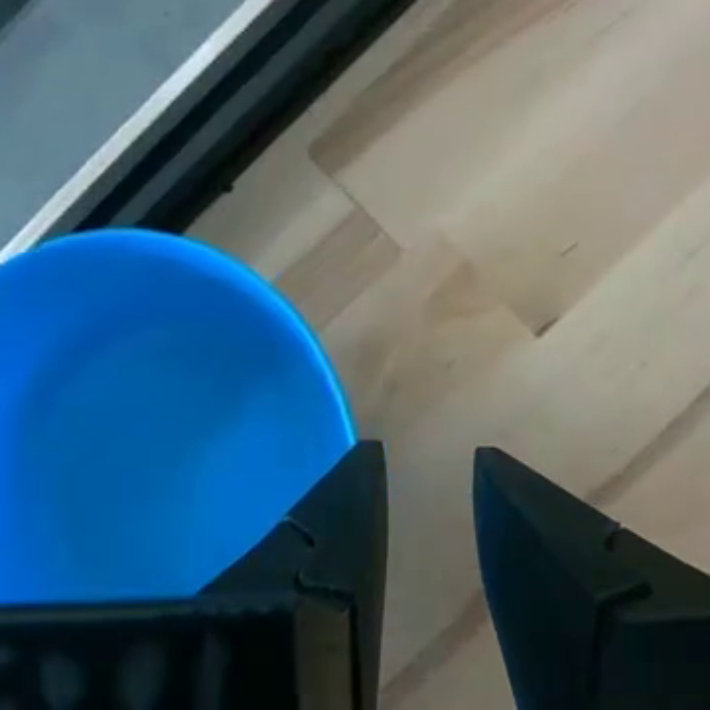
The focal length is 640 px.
Tell me the along-axis distance from the gripper's tips to the blue mini bowl seen at [105, 423]. Measure in centimetres.
7.0 cm

Gripper needs to go left or right to reach the blue mini bowl seen at [105, 423]?
left

